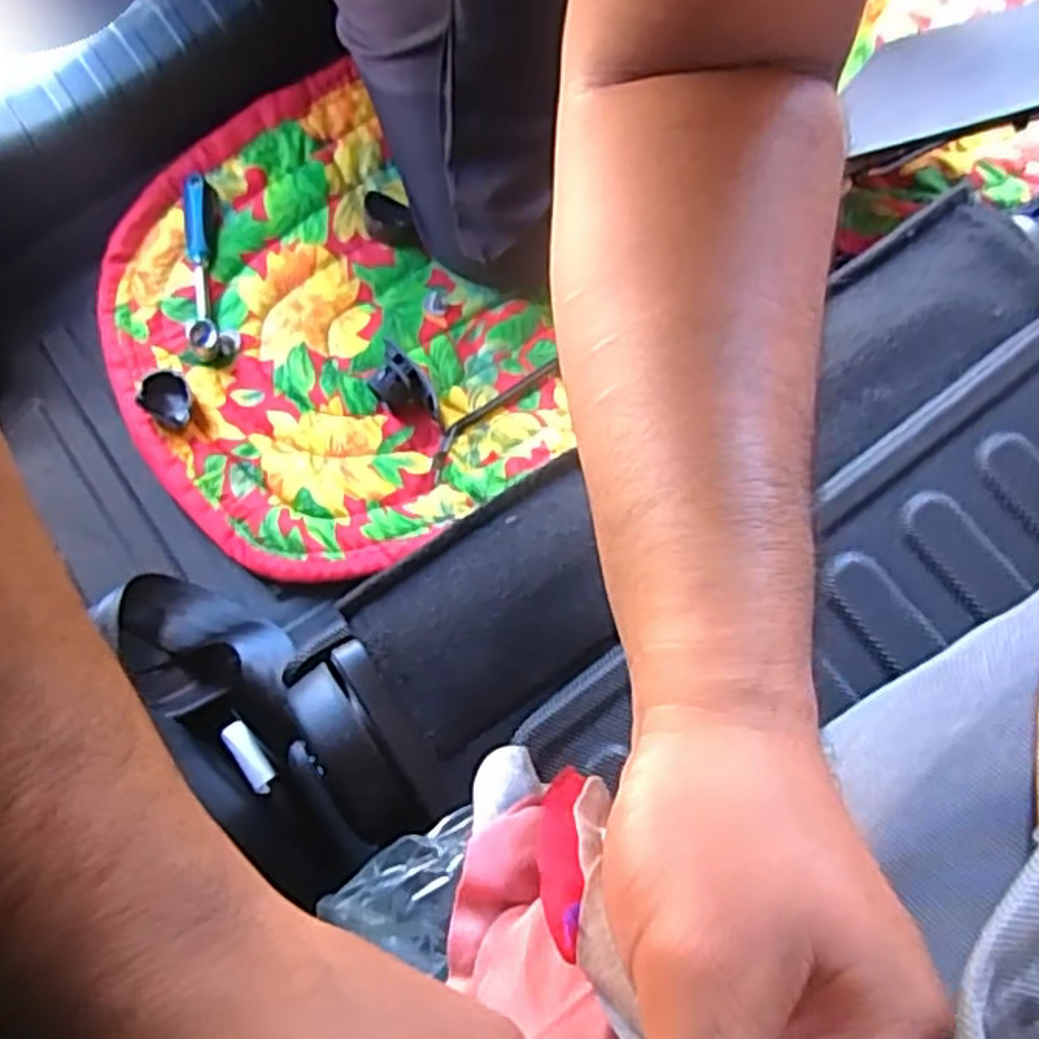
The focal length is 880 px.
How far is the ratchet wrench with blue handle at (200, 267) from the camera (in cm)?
62.4
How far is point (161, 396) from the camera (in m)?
0.59
